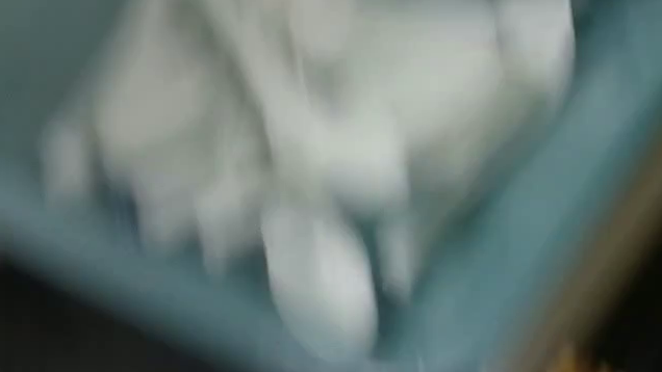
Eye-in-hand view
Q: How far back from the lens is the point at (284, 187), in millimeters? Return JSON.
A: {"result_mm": 360}
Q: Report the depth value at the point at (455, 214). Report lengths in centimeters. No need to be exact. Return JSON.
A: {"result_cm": 36}
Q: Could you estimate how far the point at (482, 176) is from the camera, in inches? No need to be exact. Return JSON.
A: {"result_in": 14}
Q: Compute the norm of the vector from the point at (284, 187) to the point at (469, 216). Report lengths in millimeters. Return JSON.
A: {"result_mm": 71}
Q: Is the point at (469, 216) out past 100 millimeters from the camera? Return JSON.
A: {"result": true}
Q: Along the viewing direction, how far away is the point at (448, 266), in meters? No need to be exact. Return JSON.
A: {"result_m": 0.35}
